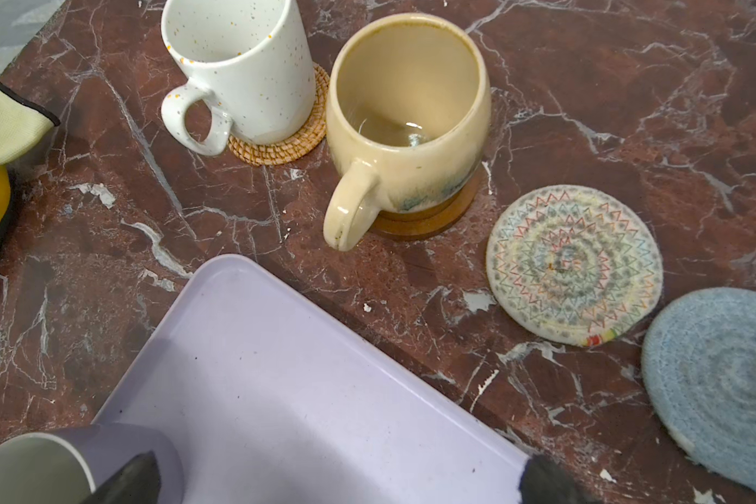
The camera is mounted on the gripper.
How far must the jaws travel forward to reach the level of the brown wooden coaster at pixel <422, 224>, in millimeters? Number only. 190
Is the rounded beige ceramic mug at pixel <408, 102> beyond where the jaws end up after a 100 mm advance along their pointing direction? yes
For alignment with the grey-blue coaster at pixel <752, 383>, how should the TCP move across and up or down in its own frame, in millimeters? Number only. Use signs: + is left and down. [-242, 66]
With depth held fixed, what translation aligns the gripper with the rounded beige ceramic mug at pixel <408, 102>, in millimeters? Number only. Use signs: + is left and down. [-50, -66]
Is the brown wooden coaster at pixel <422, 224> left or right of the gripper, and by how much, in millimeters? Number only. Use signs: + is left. -61
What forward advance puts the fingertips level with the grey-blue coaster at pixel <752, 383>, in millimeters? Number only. 101
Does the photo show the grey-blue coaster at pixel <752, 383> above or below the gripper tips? above
